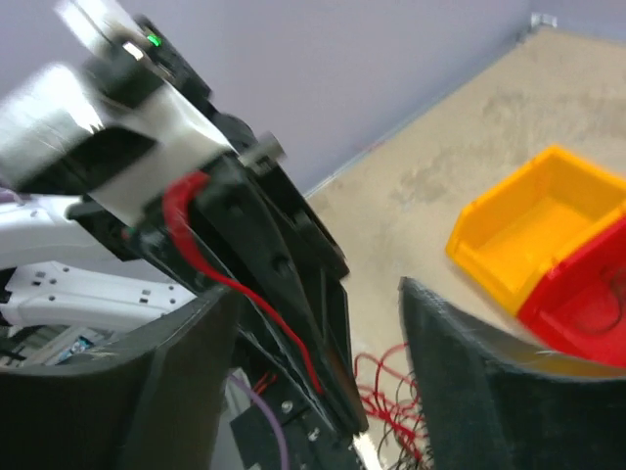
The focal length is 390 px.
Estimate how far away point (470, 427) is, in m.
0.093
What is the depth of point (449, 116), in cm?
68.8
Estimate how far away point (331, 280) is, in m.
0.210
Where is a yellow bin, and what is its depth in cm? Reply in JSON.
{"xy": [531, 220], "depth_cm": 50.1}
